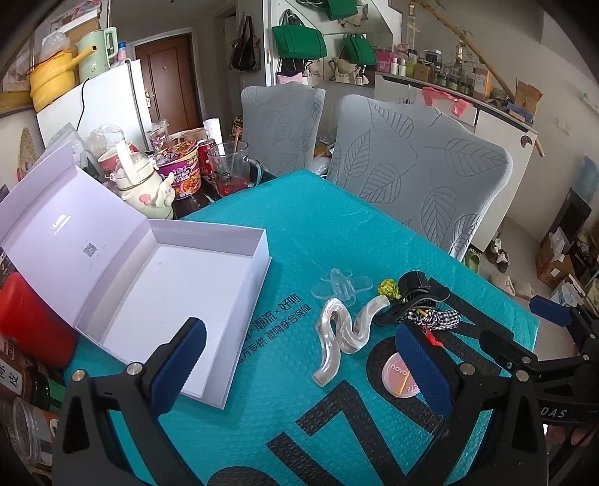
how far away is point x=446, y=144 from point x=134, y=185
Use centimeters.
63.1 cm
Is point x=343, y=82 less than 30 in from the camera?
no
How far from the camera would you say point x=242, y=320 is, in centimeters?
24.1 cm
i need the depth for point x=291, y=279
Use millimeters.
313 mm
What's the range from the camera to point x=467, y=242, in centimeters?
40.9 cm
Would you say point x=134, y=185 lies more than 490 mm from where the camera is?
no
